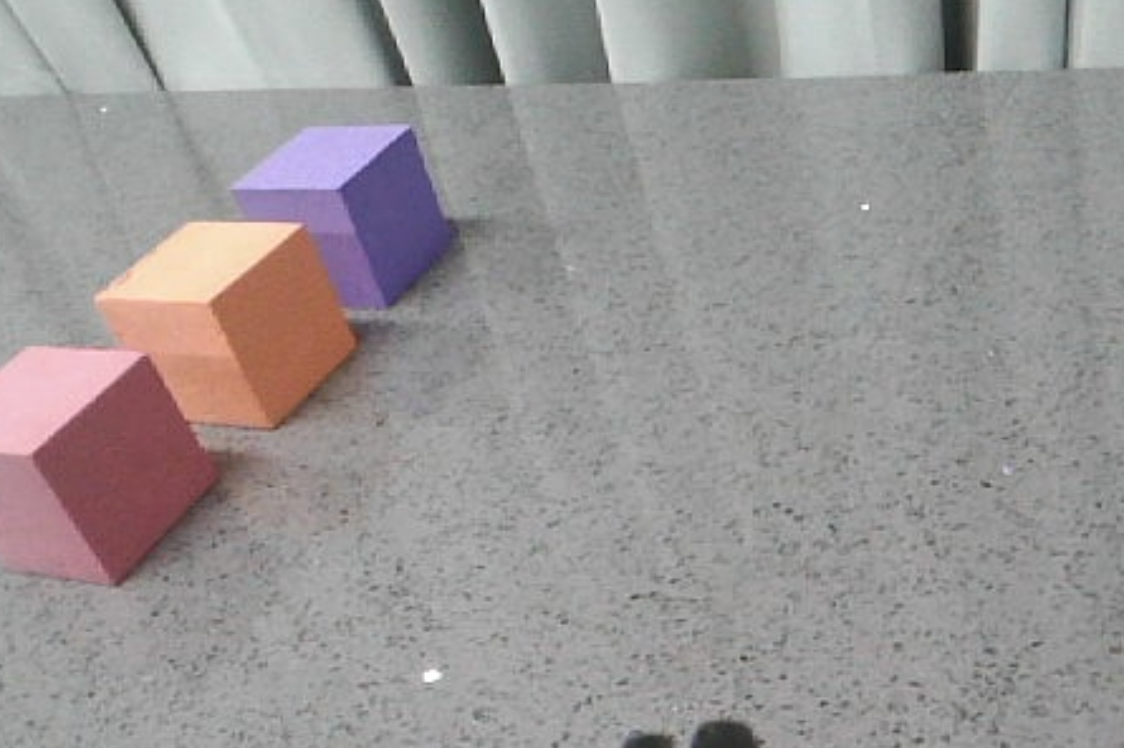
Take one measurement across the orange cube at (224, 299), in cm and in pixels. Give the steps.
Actual size ~ 8.6 cm
Edges: (171, 234), (304, 397)
Size in pixels = sqrt((304 - 171)**2 + (397 - 234)**2) = 210 px
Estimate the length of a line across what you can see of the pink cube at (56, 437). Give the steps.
Actual size ~ 8.3 cm
Edges: (2, 370), (147, 551)
Size in pixels = sqrt((147 - 2)**2 + (551 - 370)**2) = 232 px
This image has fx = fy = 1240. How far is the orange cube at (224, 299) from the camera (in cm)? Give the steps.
Depth = focal length * actual size / size in pixels = 1240 * 8.6 / 210 = 50.8 cm
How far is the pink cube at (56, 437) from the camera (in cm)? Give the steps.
Depth = focal length * actual size / size in pixels = 1240 * 8.3 / 232 = 44.4 cm
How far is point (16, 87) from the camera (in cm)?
93.4
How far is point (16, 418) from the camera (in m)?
0.424
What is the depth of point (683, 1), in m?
0.690
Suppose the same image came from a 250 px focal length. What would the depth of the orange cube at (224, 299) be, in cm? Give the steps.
Depth = focal length * actual size / size in pixels = 250 * 8.6 / 210 = 10.2 cm
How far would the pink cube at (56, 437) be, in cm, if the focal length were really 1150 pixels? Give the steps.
Depth = focal length * actual size / size in pixels = 1150 * 8.3 / 232 = 41.1 cm
